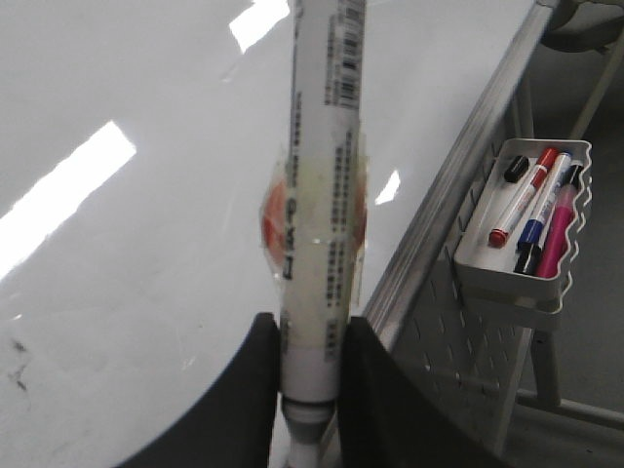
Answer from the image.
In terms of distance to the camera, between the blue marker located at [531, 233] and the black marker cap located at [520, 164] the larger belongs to the black marker cap.
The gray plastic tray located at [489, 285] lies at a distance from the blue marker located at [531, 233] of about six centimetres.
